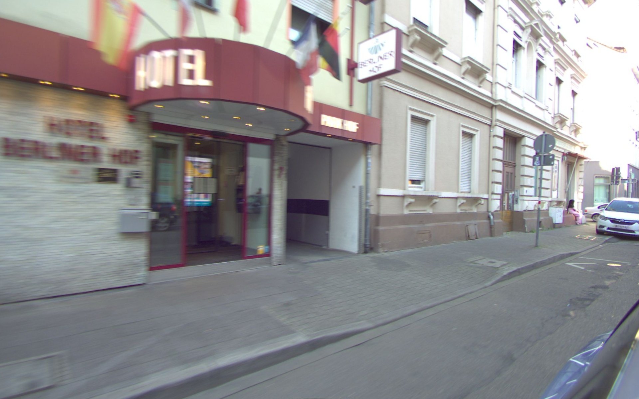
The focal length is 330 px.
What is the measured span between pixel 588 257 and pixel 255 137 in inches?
361

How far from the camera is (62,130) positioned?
162 inches

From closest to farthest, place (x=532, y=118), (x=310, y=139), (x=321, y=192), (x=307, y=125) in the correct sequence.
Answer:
(x=307, y=125) < (x=310, y=139) < (x=321, y=192) < (x=532, y=118)

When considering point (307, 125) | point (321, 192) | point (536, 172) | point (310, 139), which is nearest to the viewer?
point (307, 125)

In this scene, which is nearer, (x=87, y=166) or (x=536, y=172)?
(x=87, y=166)

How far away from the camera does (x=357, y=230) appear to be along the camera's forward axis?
7.90m

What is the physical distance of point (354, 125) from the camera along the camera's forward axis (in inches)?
283

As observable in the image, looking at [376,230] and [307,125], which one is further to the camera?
[376,230]

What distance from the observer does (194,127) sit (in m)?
5.24

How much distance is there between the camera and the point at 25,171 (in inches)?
154

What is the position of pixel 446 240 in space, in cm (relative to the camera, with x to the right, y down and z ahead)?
(388, 127, 974)

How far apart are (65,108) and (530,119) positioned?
15.6 metres

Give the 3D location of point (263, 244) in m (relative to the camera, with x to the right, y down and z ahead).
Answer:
(-0.96, 0.87, 6.09)

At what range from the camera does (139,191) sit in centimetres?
469

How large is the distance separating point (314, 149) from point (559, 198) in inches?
575

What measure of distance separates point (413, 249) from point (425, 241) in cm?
94

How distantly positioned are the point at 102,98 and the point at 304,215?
5898 mm

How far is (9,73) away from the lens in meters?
3.75

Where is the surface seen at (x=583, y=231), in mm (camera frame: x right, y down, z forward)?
(11346, 1456, 13976)

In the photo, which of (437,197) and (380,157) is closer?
(380,157)

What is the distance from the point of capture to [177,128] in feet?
16.6

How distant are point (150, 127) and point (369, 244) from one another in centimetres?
509

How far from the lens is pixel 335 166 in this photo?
27.8ft
